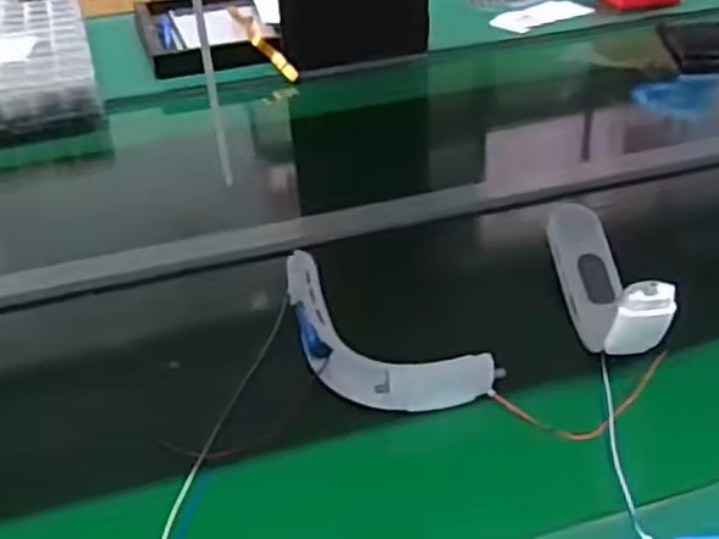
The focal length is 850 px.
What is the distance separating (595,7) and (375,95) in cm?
52.1

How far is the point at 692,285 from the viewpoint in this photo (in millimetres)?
1173

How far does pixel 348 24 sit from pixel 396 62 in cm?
9.3

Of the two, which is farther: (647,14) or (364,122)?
(647,14)

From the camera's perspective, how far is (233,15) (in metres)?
1.435

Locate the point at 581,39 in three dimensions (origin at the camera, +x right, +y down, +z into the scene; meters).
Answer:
(0.410, -0.425, 1.552)

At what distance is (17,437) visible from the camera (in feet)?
4.597

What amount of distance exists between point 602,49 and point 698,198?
1.692 ft

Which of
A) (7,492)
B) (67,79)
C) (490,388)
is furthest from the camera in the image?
(7,492)

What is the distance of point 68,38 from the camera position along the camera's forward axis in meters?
1.274

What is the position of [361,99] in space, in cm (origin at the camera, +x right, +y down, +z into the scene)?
(0.4, -26.1, 129.6)

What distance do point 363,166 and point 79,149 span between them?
1.388 feet

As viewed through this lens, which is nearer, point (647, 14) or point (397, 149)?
point (397, 149)

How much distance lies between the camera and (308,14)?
123.3 centimetres

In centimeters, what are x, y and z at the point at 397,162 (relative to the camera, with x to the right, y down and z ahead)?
(6.1, -17.0, 134.7)

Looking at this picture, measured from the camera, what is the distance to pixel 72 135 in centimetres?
118.0

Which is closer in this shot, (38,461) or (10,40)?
(10,40)

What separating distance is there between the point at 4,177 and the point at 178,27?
42.4 centimetres

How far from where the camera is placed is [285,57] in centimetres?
126.2

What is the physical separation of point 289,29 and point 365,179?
257 millimetres

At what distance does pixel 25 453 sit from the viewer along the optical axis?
4.612 ft

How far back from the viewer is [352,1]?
48.29 inches

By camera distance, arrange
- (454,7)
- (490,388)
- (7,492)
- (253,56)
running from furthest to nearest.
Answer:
1. (454,7)
2. (7,492)
3. (253,56)
4. (490,388)
